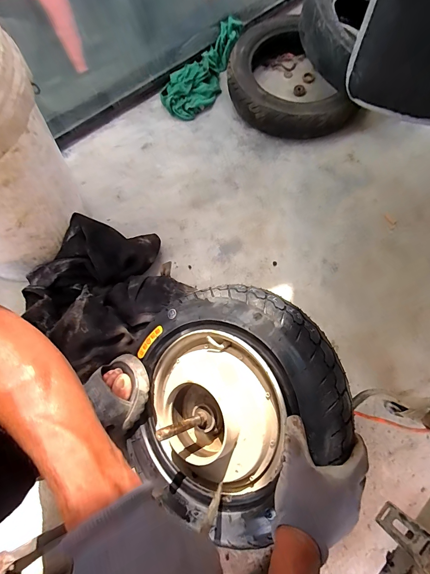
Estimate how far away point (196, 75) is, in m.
0.790
